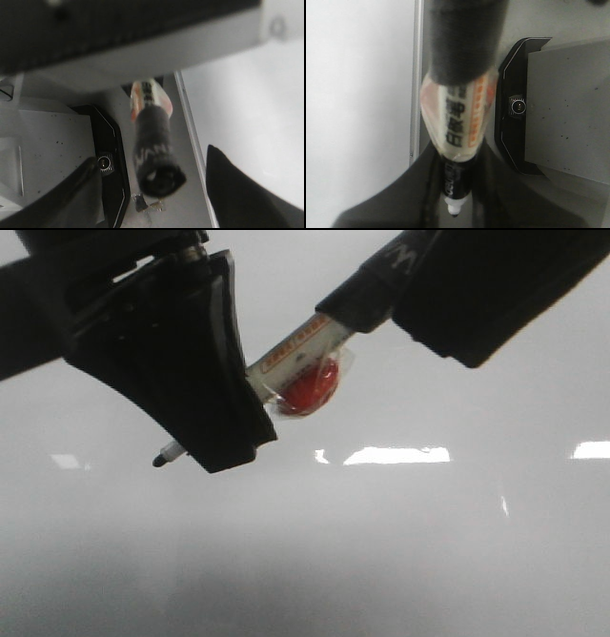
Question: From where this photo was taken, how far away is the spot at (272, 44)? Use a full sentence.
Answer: The camera depth at the spot at (272, 44) is 300 mm.

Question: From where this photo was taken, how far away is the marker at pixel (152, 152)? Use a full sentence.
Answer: The camera depth at the marker at pixel (152, 152) is 120 mm.

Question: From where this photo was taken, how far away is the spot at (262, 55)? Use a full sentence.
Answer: The camera depth at the spot at (262, 55) is 311 mm.

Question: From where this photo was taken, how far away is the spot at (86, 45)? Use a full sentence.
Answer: The camera depth at the spot at (86, 45) is 121 mm.

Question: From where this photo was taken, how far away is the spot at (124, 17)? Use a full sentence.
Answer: The camera depth at the spot at (124, 17) is 110 mm.

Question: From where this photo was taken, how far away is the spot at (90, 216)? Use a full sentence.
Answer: The camera depth at the spot at (90, 216) is 96 mm.

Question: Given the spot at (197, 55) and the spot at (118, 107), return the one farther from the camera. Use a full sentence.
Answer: Looking at the spot at (197, 55) and the spot at (118, 107), the one further back is the spot at (118, 107).

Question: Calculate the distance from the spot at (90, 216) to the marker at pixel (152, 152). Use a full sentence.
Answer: In the real scene, the spot at (90, 216) and the marker at pixel (152, 152) are separated by 41 mm, point to point.

